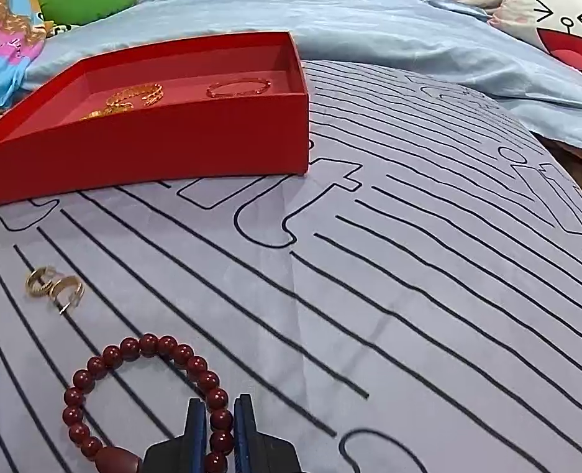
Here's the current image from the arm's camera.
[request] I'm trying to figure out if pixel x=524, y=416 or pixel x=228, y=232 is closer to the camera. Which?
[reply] pixel x=524, y=416
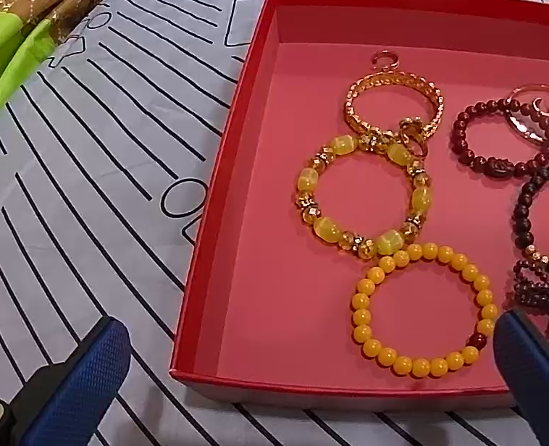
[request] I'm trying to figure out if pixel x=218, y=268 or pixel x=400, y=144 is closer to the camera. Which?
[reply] pixel x=218, y=268
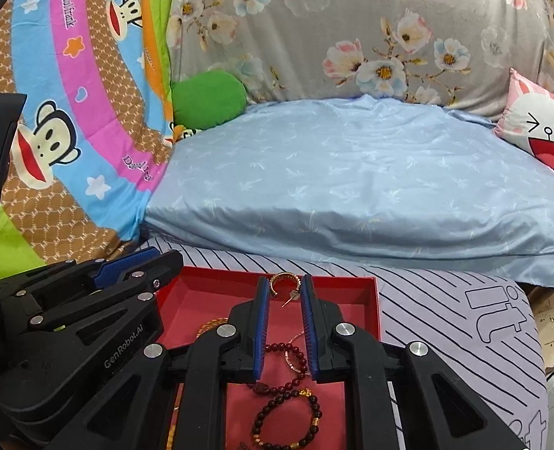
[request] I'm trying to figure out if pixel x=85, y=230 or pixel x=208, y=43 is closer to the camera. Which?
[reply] pixel x=85, y=230
